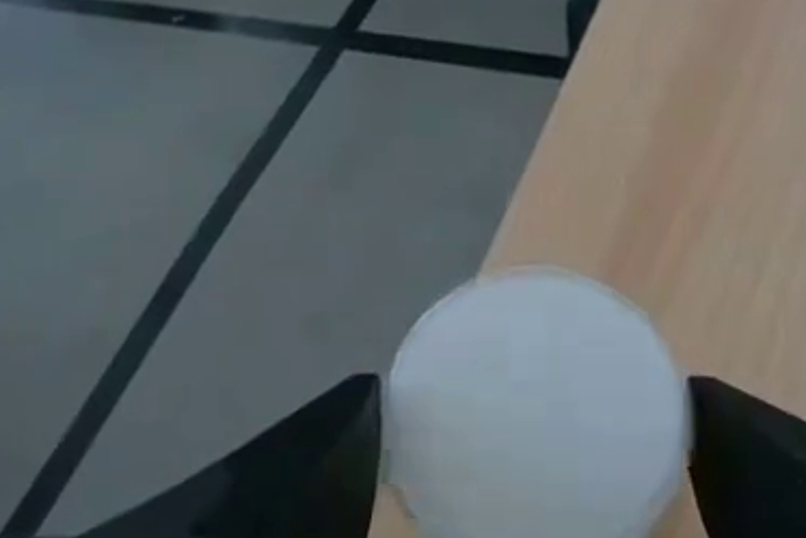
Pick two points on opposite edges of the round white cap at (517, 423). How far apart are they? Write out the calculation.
Real span ≈ 4.1 cm
Endpoints: (383, 423), (688, 423)
Apparent span = 688 - 383 = 305 px
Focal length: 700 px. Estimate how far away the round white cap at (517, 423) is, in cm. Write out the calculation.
Distance = focal length * real span / apparent span = 700 * 4.1 / 305 = 9.4 cm
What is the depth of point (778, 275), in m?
0.17
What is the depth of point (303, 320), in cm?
140.8
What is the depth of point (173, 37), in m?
1.97
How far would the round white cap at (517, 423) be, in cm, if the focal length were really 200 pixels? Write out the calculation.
Distance = focal length * real span / apparent span = 200 * 4.1 / 305 = 2.7 cm
